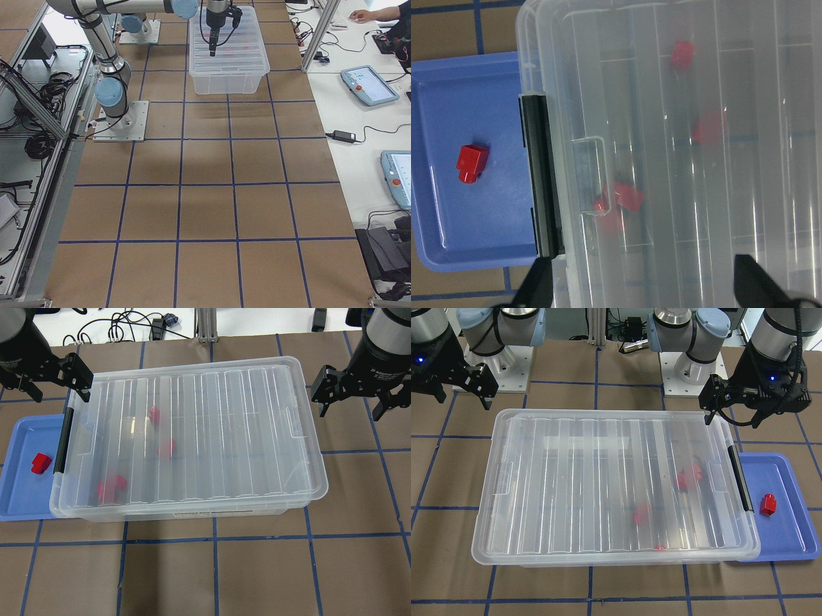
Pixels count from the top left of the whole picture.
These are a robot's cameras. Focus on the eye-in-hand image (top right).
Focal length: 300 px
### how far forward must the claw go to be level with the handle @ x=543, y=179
6 inches.

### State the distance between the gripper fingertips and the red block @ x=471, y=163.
15 inches.

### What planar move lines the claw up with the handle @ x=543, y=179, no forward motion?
Left 4 inches; up 1 inch.

